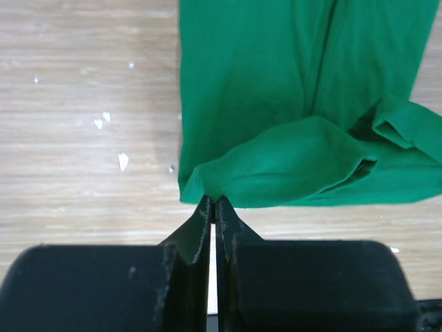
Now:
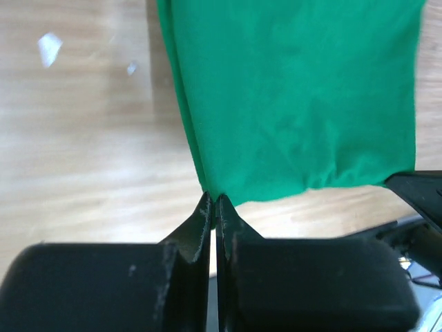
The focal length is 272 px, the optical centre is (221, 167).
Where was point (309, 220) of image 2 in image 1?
hidden
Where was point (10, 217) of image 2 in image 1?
hidden
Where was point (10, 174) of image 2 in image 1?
[98, 228]
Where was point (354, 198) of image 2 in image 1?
hidden
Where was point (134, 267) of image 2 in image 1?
on the gripper
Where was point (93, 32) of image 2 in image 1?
[147, 150]
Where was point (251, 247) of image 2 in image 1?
on the gripper
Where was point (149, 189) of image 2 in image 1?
hidden
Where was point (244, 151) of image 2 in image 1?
hidden
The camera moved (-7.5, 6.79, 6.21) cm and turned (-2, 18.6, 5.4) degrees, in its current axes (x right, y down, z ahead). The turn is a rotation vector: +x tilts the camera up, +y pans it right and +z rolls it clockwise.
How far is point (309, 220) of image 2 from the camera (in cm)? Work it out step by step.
In image 1: hidden, so can't triangulate
Estimated depth ≈ 33.0 cm
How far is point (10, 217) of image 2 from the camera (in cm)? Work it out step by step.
In image 1: hidden, so can't triangulate
Estimated depth ≈ 18.5 cm
